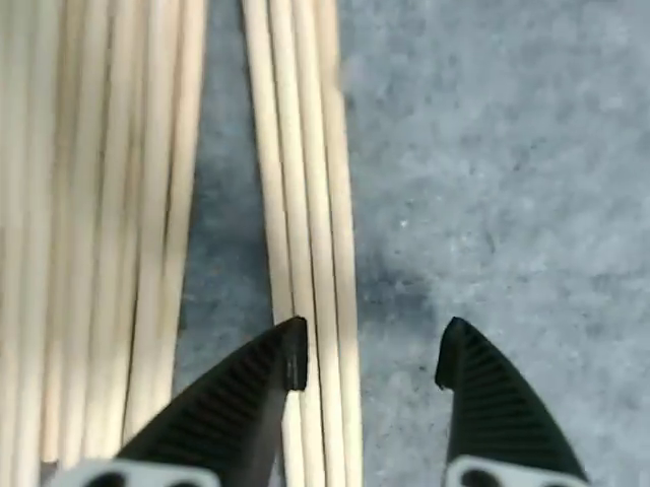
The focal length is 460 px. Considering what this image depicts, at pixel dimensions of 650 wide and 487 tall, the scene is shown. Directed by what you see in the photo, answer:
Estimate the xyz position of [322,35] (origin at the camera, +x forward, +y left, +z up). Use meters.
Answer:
(0.124, 0.004, 0.056)

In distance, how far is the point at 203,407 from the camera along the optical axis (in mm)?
90

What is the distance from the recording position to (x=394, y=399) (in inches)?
5.34

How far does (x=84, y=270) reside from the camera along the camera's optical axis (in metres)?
0.128

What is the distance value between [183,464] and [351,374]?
0.065 metres

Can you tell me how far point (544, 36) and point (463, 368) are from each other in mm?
92

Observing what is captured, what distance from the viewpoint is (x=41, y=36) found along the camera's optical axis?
4.78 inches

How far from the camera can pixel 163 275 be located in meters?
0.130

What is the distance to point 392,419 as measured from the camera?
136 mm

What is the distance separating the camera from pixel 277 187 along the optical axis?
0.419 ft

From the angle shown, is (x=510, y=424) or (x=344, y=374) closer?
(x=510, y=424)

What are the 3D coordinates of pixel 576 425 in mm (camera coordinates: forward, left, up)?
(138, -72, -55)

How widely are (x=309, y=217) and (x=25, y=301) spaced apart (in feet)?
0.269

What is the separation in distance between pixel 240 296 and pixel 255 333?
12 mm

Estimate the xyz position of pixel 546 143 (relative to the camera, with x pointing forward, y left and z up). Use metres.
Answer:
(0.128, -0.058, 0.028)

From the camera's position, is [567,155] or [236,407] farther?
[567,155]

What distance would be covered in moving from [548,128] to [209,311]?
0.356ft

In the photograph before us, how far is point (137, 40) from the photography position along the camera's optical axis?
0.123 meters

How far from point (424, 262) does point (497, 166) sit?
3.4 cm

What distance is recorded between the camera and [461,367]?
103 mm
